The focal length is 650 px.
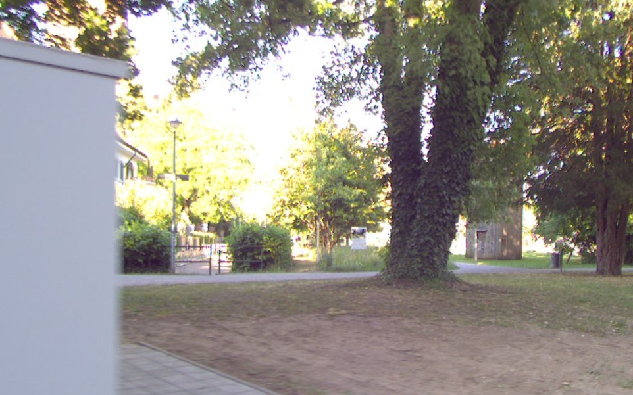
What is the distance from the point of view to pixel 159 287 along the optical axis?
14803mm

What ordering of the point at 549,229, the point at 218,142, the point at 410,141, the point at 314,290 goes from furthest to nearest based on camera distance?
the point at 218,142 → the point at 549,229 → the point at 410,141 → the point at 314,290

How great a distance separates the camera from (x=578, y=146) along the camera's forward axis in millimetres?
25465

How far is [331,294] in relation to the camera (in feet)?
38.9

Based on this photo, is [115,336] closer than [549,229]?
Yes

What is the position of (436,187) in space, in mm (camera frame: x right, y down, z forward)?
(2420, -183, 13258)

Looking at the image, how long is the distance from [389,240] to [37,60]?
11418 mm

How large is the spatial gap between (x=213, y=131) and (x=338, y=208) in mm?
33013

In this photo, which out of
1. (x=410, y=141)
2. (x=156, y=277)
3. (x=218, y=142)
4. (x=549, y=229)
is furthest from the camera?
(x=218, y=142)

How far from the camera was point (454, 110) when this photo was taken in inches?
506

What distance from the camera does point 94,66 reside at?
11.4ft

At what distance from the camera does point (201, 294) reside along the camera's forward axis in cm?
1318

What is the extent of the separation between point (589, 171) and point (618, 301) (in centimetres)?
989

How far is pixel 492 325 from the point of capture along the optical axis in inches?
371

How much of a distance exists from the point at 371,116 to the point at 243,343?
25.6 ft

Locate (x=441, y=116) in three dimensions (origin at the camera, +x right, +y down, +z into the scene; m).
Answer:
(2.47, -1.53, 13.06)

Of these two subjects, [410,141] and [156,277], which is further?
[156,277]

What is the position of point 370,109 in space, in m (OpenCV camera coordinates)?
(1.11, -1.73, 13.65)

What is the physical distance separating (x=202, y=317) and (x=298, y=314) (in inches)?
57.8

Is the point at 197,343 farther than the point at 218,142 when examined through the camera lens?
No

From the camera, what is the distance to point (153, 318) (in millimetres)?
9738

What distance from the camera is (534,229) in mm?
43877

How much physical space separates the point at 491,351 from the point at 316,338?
7.23ft
